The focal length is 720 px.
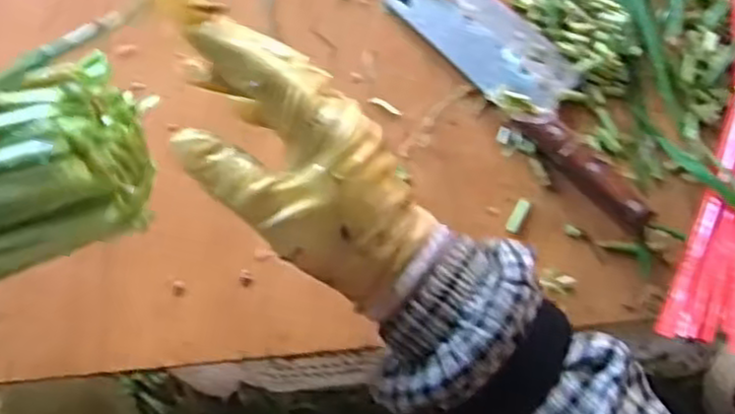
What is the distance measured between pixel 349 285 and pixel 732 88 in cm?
40.0

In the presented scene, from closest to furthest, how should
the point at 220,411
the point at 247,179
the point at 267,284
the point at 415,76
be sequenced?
the point at 247,179, the point at 267,284, the point at 415,76, the point at 220,411

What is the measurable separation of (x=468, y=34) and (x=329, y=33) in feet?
0.374

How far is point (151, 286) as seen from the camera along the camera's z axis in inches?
20.50

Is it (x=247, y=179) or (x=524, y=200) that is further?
(x=524, y=200)

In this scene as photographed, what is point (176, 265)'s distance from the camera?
52.3 cm

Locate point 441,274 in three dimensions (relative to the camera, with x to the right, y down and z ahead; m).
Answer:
(0.033, 0.029, 0.314)

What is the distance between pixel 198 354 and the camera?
520mm

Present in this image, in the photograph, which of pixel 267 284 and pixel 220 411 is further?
pixel 220 411

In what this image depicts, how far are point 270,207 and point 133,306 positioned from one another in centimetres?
25.3

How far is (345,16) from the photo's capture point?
593 mm

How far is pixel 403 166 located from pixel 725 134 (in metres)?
0.251

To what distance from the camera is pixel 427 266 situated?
1.035 feet

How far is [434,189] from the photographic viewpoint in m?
0.547

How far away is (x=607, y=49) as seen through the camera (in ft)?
1.843

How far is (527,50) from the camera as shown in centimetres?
57.7

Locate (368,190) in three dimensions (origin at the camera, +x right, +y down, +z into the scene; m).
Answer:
(0.001, -0.008, 0.311)

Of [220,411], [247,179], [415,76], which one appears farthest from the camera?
[220,411]

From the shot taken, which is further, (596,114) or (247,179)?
(596,114)

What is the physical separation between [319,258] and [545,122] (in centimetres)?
29.1

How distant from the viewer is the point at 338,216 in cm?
30.5

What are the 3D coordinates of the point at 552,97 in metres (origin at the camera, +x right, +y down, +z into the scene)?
(0.146, -0.087, 0.553)

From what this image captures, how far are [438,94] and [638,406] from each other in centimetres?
32.0
